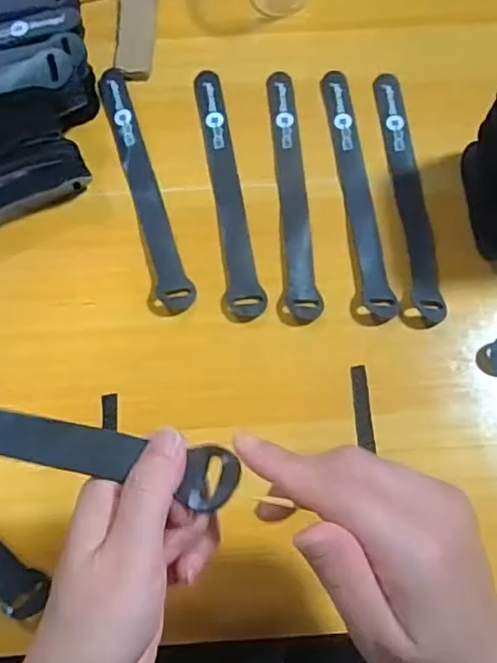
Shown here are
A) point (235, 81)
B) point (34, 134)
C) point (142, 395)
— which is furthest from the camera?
point (235, 81)

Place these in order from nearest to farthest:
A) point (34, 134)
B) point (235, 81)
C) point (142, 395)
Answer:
point (142, 395) < point (34, 134) < point (235, 81)

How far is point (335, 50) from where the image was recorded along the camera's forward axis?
0.494 meters

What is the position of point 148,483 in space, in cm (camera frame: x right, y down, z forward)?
(-3.9, 6.0, 23.0)

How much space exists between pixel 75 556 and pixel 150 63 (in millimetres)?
395

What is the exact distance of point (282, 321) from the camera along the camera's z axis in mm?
402

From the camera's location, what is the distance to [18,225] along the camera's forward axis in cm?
42.2

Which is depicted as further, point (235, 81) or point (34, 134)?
point (235, 81)

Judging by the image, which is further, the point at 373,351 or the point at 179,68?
the point at 179,68

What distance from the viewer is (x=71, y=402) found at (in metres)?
0.378

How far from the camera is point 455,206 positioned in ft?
1.430

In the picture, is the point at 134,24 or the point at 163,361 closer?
the point at 163,361

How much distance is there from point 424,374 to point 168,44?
332 mm

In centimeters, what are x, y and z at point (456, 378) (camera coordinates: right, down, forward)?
(13.7, 3.1, 39.1)

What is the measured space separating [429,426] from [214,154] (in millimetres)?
249

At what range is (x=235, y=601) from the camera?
337 mm

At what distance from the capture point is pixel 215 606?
0.337m

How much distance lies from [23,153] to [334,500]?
0.338 metres

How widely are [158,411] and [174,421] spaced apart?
12mm

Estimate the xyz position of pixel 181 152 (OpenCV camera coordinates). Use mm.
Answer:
(-50, -133, 447)

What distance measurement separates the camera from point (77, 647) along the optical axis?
213 mm

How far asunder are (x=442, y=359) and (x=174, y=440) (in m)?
0.224

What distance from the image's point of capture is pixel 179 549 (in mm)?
249
